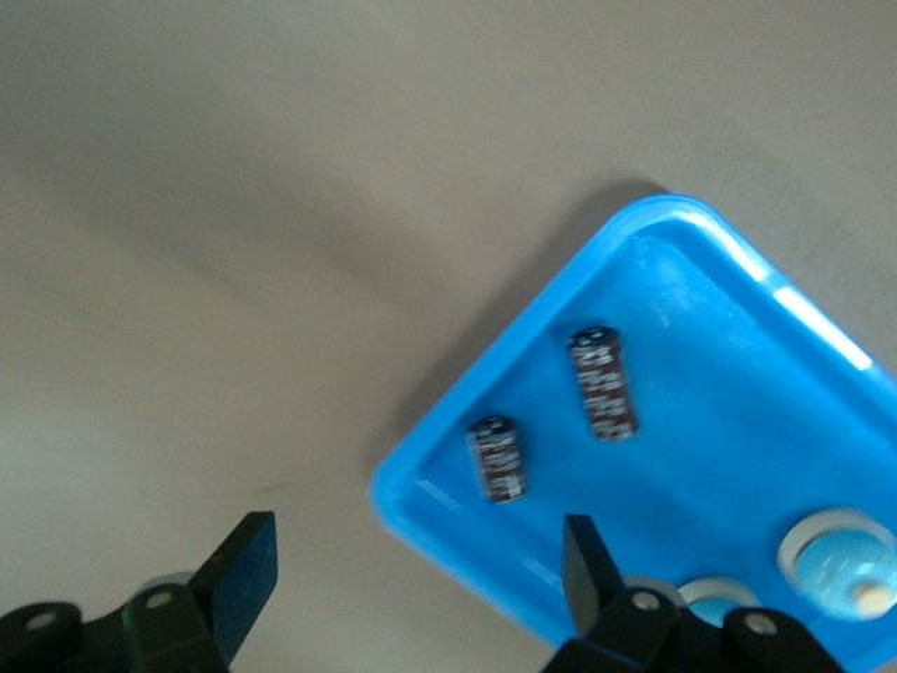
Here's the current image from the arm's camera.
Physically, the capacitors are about 5 centimeters in length.
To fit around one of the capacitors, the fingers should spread 3 centimeters.
